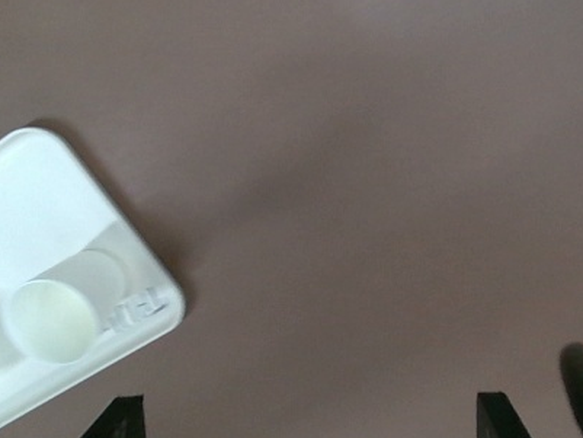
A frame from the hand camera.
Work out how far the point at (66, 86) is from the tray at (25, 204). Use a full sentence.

The 3D distance between the point at (66, 86) and the tray at (25, 204) comes to 11.5 cm.

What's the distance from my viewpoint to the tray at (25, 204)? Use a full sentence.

Relative to the camera, the tray at (25, 204) sits at a depth of 52.0 cm.

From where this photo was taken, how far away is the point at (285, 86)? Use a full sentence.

In camera coordinates, the point at (285, 86) has a depth of 45.3 cm.

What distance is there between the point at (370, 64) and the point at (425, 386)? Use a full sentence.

A straight line from the point at (370, 64) to the point at (425, 386) would be 30.5 cm long.

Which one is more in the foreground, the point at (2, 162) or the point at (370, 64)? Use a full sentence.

Looking at the point at (2, 162) and the point at (370, 64), what sits nearer the lens is the point at (370, 64).

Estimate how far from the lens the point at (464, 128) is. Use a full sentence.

The image puts the point at (464, 128) at a depth of 44.3 cm.

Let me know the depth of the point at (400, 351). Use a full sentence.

Measured from the camera, the point at (400, 351) is 52.3 cm away.

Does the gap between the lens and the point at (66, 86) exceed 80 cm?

No.

